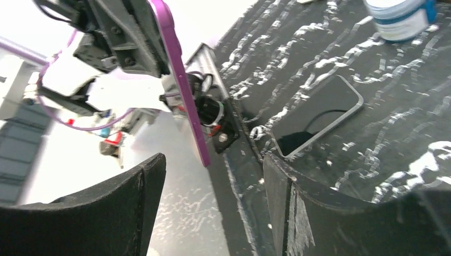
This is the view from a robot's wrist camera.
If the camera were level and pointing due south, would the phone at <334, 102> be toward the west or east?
west
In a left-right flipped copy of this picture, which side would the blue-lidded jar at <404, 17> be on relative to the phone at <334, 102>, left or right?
left
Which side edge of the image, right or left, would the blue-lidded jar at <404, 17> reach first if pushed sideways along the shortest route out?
right
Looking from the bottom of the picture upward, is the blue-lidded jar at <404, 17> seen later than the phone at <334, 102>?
yes
